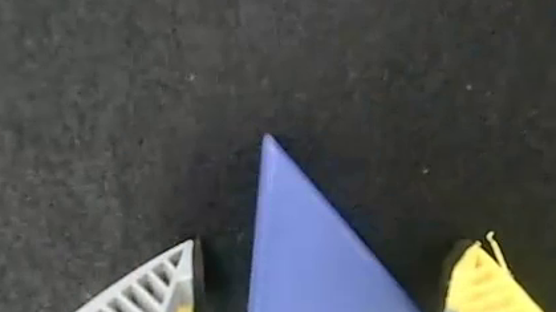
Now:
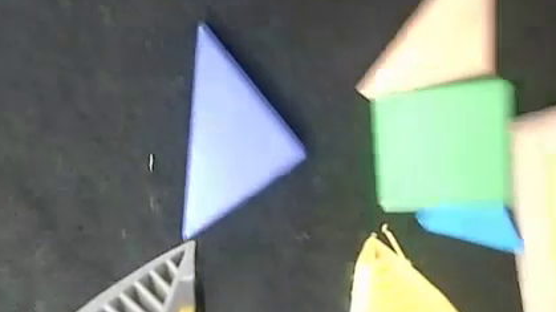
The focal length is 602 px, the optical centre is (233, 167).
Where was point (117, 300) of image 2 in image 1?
on the gripper
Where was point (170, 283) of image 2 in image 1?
on the gripper
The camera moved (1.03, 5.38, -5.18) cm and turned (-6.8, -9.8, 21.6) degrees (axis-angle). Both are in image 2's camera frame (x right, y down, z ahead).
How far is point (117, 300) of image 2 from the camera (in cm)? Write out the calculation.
Same point in image 1: it moves with the camera, so can't triangulate
Depth by eye ≈ 10.4 cm
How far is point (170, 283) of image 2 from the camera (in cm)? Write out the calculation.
Same point in image 1: it moves with the camera, so can't triangulate
Depth by eye ≈ 11.2 cm
